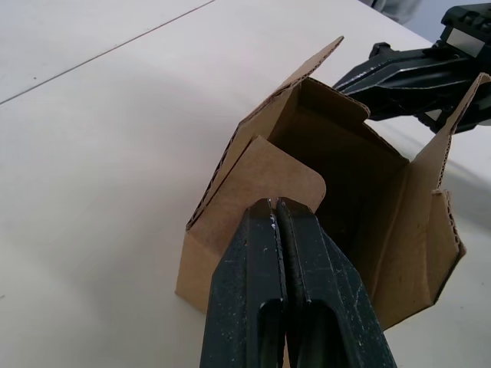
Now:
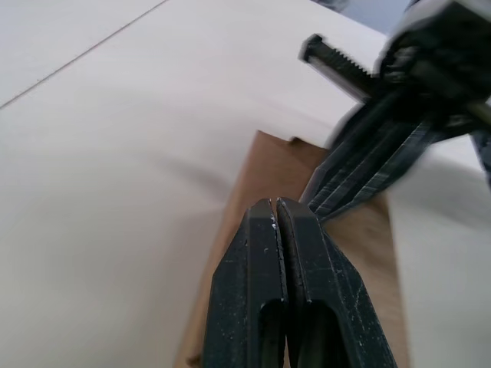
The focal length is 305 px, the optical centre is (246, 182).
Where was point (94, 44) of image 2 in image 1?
[167, 24]
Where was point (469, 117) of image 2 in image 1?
out of view
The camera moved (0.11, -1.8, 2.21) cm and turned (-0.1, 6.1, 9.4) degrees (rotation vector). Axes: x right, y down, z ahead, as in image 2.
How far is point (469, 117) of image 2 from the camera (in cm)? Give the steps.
In image 1: out of view, so can't triangulate
Depth ≈ 12.3 cm
